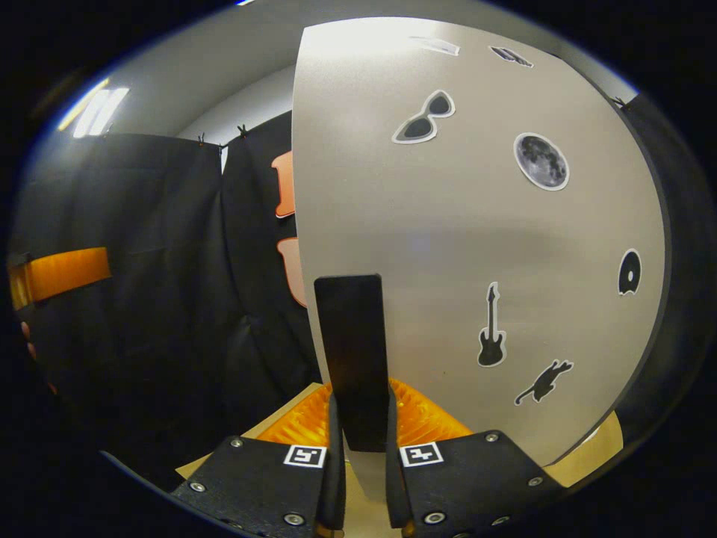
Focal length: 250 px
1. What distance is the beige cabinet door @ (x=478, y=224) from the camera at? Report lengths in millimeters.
119
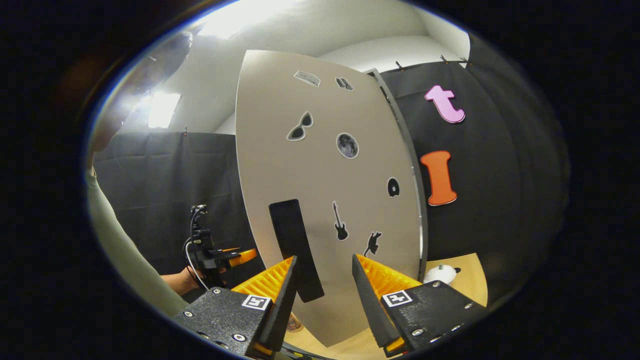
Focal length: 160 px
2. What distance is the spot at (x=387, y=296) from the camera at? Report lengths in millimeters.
60
